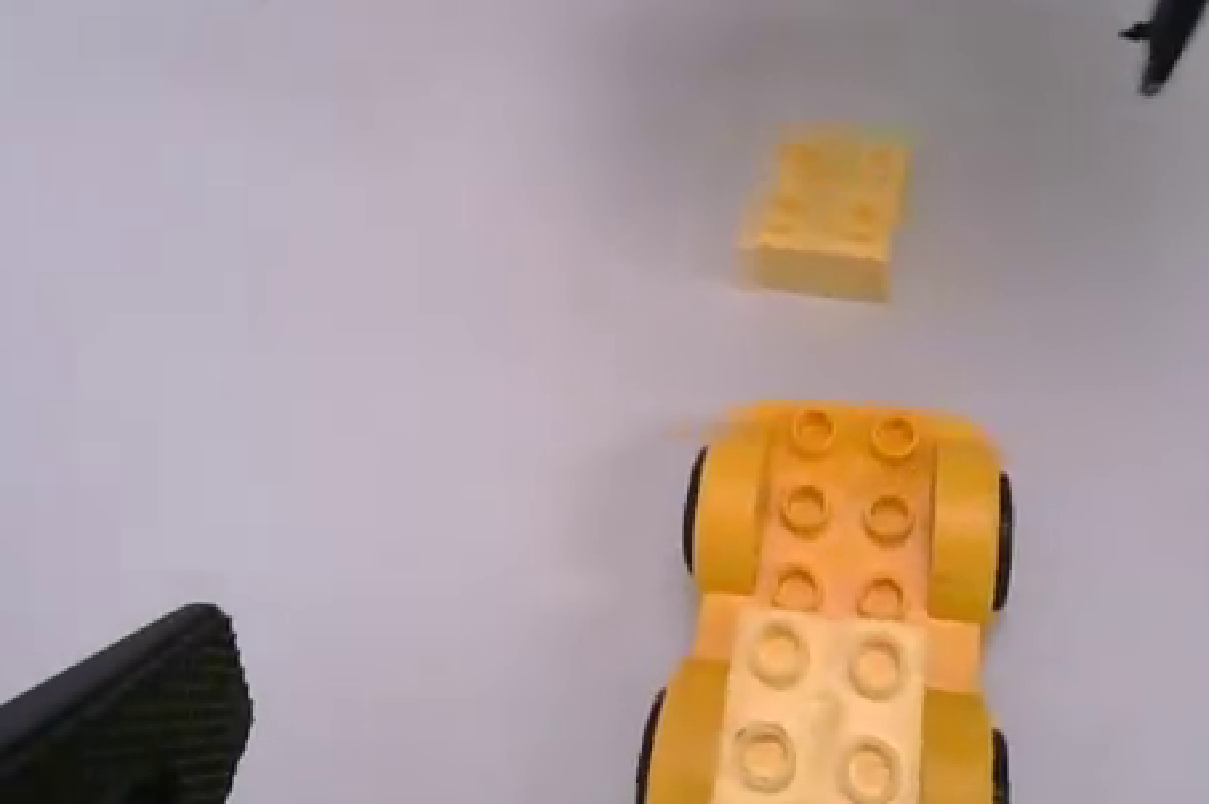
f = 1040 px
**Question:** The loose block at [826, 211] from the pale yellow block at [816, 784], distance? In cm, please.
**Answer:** About 13.0 cm.

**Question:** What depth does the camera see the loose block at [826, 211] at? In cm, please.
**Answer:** About 24.9 cm.

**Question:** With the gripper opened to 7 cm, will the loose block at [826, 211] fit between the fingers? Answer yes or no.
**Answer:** Yes.

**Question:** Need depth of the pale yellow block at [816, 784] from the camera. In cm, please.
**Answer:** About 15.9 cm.

